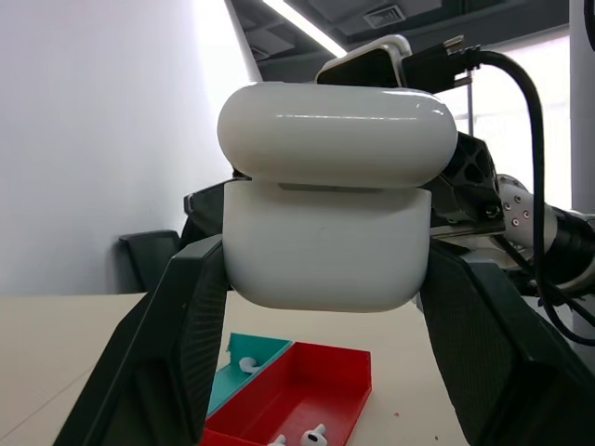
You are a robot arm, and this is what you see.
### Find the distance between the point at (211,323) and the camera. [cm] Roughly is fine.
around 8 cm

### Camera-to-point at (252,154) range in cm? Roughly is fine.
around 7 cm

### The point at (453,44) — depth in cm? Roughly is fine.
around 16 cm

